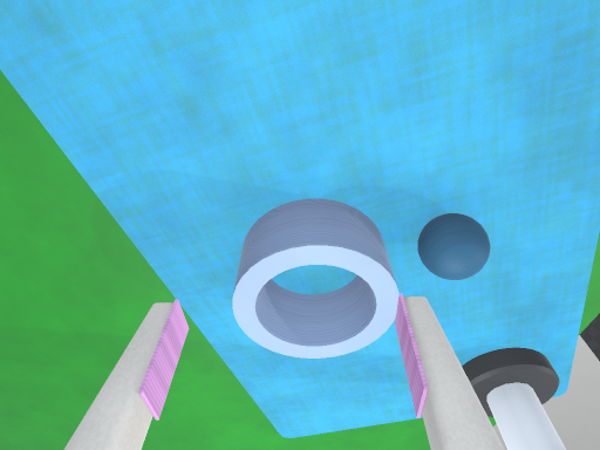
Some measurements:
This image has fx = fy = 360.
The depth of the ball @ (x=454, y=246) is 21cm.
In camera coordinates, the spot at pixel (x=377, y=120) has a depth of 21cm.
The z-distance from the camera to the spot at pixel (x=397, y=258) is 27cm.
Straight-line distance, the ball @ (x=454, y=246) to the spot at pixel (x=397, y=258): 6cm.
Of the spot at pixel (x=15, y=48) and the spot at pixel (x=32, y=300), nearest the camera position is the spot at pixel (x=15, y=48).
